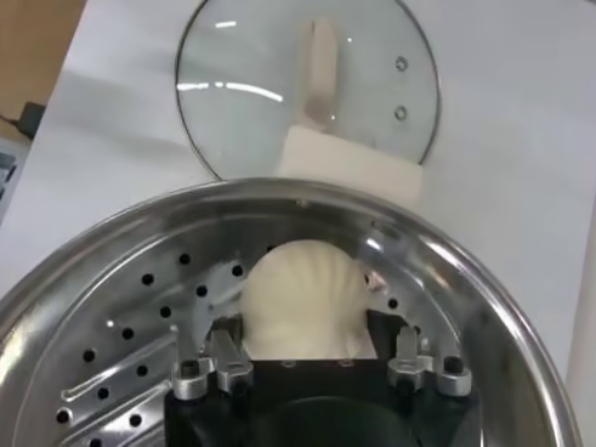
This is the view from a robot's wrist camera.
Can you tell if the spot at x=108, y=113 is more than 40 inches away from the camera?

no

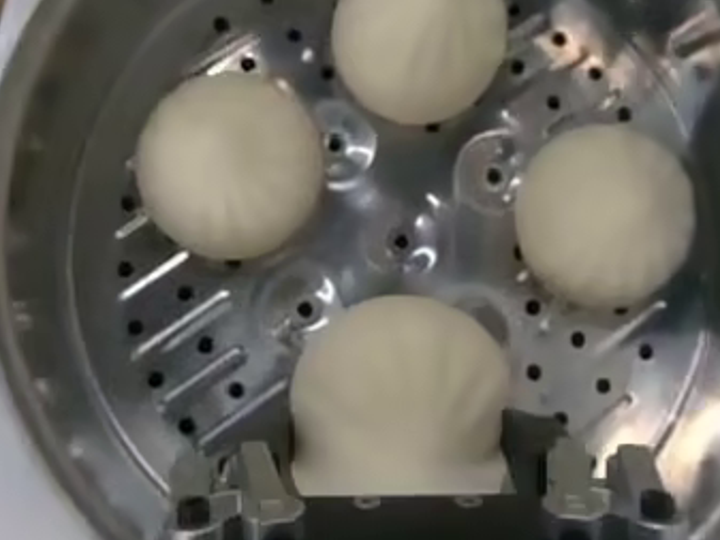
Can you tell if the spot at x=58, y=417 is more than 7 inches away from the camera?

yes

